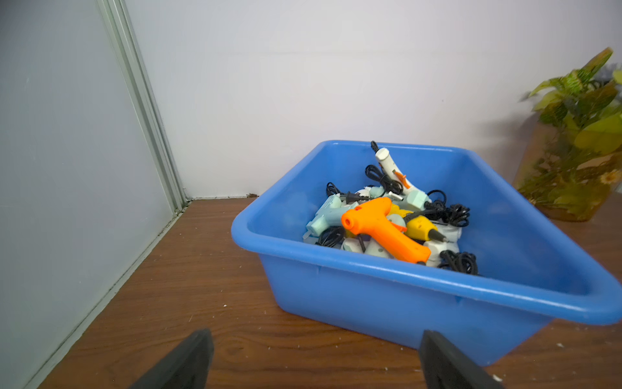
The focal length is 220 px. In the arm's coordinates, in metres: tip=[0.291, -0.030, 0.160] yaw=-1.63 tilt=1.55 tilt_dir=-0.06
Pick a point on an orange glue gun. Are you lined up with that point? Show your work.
Orange glue gun: pixel (384, 231)
Where the gripper would land, going straight down: below the image
Offset right in the image ~ 0.089 m
Offset up in the image ~ 0.167 m
Image right, in the arm's axes = (cos(yaw), sin(yaw)) = (cos(-1.63), sin(-1.63)) = (-0.059, -0.998)
Image up, in the arm's axes = (-sin(yaw), cos(yaw)) = (0.998, -0.059)
Move = offset right * image right + offset up * image up = 0.089 * (-0.059, -0.998) + 0.167 * (0.998, -0.059) = (0.161, -0.099) m
New position = tip + move = (0.291, -0.030) + (0.161, -0.099) = (0.452, -0.129) m
Distance to move = sqrt(0.161**2 + (-0.099)**2) = 0.189 m
Lined up (within 0.02 m)? 0.189 >= 0.02, so no
